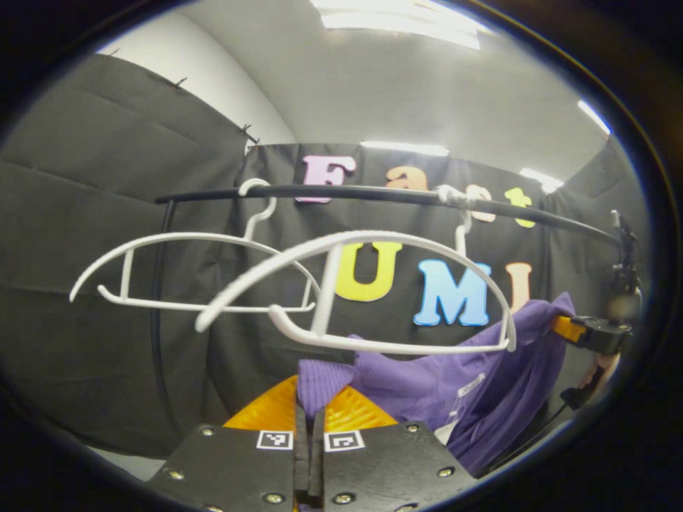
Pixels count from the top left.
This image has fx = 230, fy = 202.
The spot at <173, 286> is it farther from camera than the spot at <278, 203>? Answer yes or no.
no
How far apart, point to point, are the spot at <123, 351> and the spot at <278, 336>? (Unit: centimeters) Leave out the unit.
61.9
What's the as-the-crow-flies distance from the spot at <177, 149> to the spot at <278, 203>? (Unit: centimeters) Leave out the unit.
57.1
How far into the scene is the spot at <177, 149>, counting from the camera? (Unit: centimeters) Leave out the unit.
67.0
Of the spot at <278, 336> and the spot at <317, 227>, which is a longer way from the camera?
spot at <317, 227>
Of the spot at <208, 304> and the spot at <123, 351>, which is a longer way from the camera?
spot at <208, 304>
